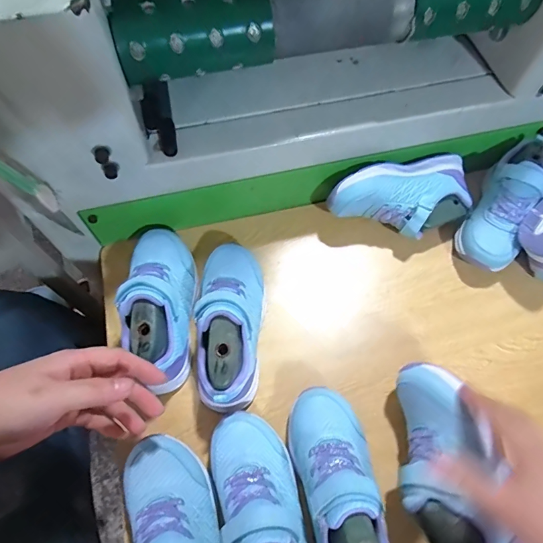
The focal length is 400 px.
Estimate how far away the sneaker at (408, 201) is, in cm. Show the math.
Opposite edges: (328, 210), (468, 191)
Physical size across the line of sight ≈ 18.1 cm
Apparent size = √((468 − 328)² + (210 − 191)²) = 141 px
Depth = focal length × physical size ÷ apparent size = 400 × 18.1 ÷ 141 = 51.3 cm
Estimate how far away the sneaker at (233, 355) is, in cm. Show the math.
Opposite edges: (233, 243), (222, 413)
Physical size across the line of sight ≈ 18.8 cm
Apparent size = √((233 − 222)² + (413 − 243)²) = 170 px
Depth = focal length × physical size ÷ apparent size = 400 × 18.8 ÷ 170 = 44.2 cm
